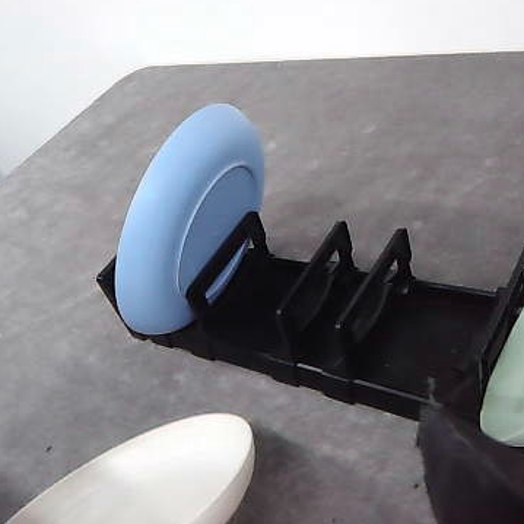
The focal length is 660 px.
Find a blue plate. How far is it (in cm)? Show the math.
Position in the image: (190, 219)
Endpoints: (123, 320), (248, 120)
Size in the image = sqrt((248 - 123)^2 + (320 - 120)^2) = 236 px
Actual size: about 18.5 cm
Distance from the camera = focal length * actual size / size in the image = 660 * 18.5 / 236 = 51.7 cm
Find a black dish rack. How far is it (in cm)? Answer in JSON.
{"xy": [343, 339], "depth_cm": 44.8}
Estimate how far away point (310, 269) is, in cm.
49.5
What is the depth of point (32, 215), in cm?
88.3
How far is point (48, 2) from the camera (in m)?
1.150
